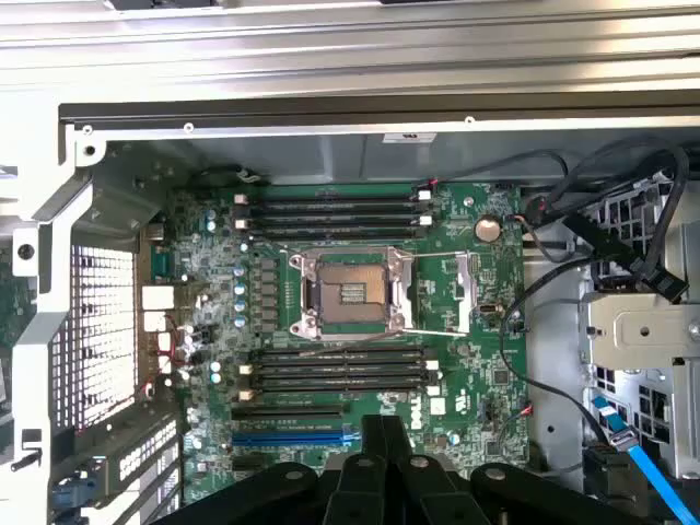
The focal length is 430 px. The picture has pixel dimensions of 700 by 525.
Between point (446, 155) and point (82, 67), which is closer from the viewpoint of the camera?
point (446, 155)

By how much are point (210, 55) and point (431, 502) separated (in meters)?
0.403

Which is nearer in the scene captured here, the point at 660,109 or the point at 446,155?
the point at 660,109

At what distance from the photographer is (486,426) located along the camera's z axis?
0.353 metres

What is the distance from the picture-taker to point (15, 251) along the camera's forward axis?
22.2cm

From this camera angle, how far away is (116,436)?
0.906 feet

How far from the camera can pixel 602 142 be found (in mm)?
249

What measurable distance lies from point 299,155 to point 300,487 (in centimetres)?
22.4

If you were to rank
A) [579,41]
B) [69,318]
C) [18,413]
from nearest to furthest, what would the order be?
[18,413] → [69,318] → [579,41]

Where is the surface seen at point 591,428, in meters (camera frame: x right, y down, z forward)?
(0.204, 0.135, 0.359)

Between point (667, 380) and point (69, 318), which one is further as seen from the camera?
point (667, 380)

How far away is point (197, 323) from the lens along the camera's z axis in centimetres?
35.7

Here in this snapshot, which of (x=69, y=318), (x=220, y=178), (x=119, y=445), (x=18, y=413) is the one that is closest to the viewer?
(x=18, y=413)

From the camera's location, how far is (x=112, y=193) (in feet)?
0.805

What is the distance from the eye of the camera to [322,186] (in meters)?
0.360

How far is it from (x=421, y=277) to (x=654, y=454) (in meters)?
0.204

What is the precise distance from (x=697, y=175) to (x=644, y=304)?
0.305 ft

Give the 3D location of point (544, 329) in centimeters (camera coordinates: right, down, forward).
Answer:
(16.7, 5.3, 36.7)

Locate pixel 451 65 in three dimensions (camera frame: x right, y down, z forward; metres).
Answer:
(0.089, -0.176, 0.373)

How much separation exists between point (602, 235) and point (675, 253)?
0.191 feet

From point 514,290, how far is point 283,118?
24.2cm

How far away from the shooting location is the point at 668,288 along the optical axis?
270 mm

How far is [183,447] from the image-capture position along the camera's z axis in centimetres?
35.3
